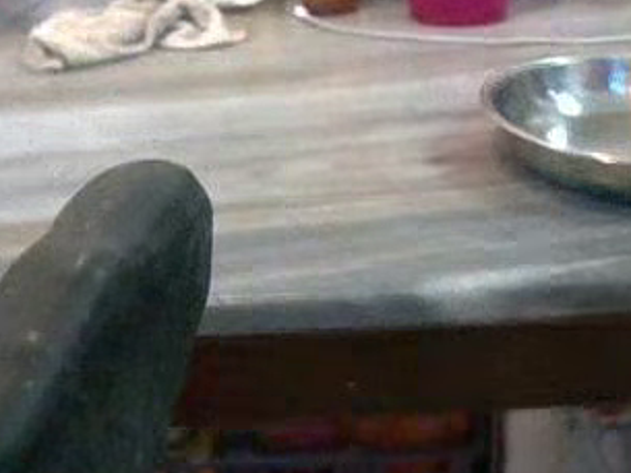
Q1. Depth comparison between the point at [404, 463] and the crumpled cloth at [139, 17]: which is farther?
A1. Looking at the point at [404, 463] and the crumpled cloth at [139, 17], the one further back is the point at [404, 463].

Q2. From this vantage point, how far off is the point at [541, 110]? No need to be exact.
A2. The estimated depth of the point at [541, 110] from the camera is 43 centimeters.

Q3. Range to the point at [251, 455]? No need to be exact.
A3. In camera coordinates, the point at [251, 455] has a depth of 100 centimeters.

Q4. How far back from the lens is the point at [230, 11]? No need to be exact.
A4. The point at [230, 11] appears at a camera distance of 72 centimeters.

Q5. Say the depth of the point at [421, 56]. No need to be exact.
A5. The distance between the lens and the point at [421, 56] is 58 centimeters.

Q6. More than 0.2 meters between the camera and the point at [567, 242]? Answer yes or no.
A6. Yes.

